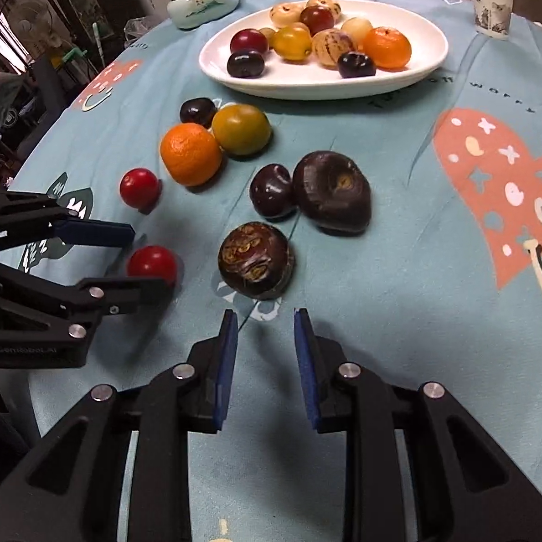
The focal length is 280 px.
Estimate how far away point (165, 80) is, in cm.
29.3
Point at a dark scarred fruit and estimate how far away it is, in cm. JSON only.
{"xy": [256, 259], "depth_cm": 13.7}
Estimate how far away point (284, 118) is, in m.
0.20
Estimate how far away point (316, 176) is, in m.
0.14
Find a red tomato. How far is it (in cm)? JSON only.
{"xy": [152, 261], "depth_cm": 15.4}
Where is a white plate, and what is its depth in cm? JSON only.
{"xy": [421, 72], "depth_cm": 15.1}
